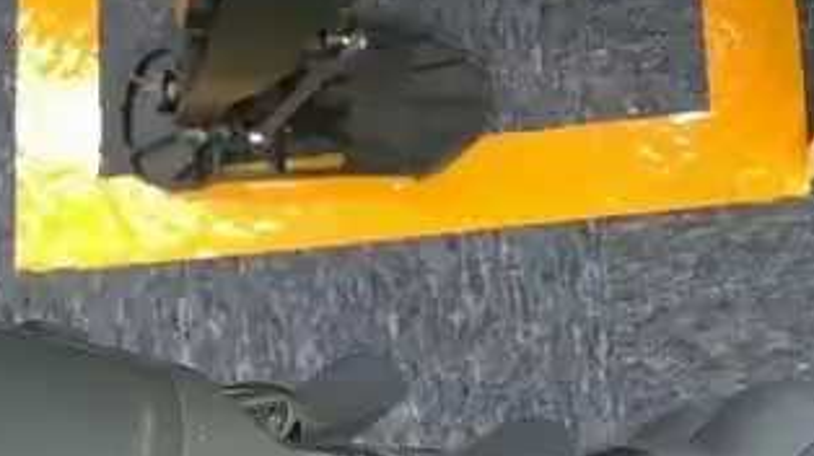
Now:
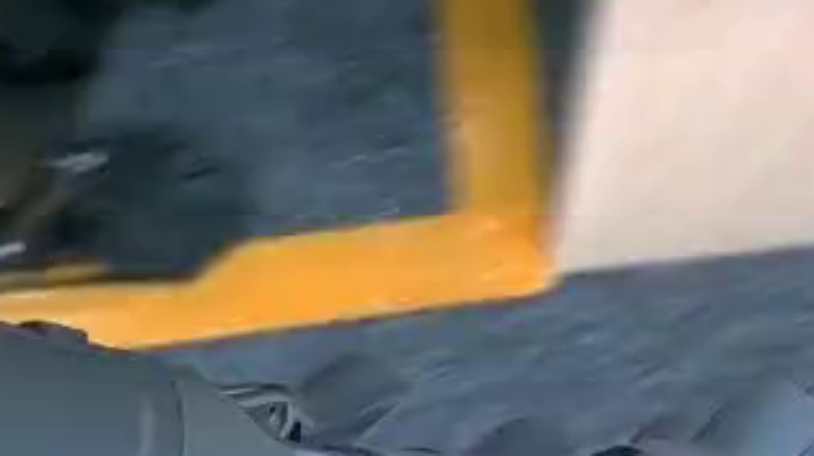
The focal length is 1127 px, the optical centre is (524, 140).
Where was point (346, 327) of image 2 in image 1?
[591, 227]
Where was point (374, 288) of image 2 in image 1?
[620, 187]
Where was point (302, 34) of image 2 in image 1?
out of view
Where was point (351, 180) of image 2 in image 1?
[595, 74]
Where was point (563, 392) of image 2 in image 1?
out of view
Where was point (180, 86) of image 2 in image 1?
out of view
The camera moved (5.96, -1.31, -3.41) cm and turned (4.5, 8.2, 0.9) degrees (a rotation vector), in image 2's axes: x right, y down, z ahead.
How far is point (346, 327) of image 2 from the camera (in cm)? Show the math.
In image 1: (591, 227)
Lens distortion: small
Corrected for the turn = (591, 227) rotated by (-4.5, -8.2, -0.9) degrees = (431, 317)
Parallax in x = 431 - 346 = 85 px
Pixels from centre = 431 - 524 = -93 px
Depth = (focal length * move right - pixels from centre * move ahead) / parallax = (1127 * 5.96 - (-93) * (-3.41)) / 85 = (6716.92 - 317.13) / 85 = 6399.79 / 85 = 75.3 cm
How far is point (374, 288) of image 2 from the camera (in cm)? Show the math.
In image 1: (620, 187)
Lens distortion: small
Corrected for the turn = (620, 187) rotated by (-4.5, -8.2, -0.9) degrees = (460, 276)
Parallax in x = 460 - 374 = 86 px
Pixels from centre = 460 - 524 = -64 px
Depth = (focal length * move right - pixels from centre * move ahead) / parallax = (1127 * 5.96 - (-64) * (-3.41)) / 86 = (6716.92 - 218.24) / 86 = 6498.68 / 86 = 75.6 cm
